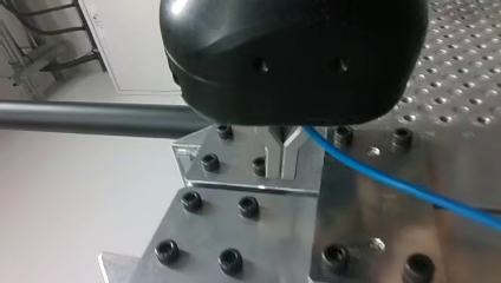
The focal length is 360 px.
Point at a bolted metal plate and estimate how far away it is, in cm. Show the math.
Pixel: (269, 238)
Edges: (155, 235), (312, 235)
Apparent size = 312 - 155 = 157 px
Physical size ≈ 7.3 cm
Depth = focal length * physical size / apparent size = 360 * 7.3 / 157 = 16.7 cm
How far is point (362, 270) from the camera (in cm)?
13.9
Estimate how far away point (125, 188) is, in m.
1.347
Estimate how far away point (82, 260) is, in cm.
110.9
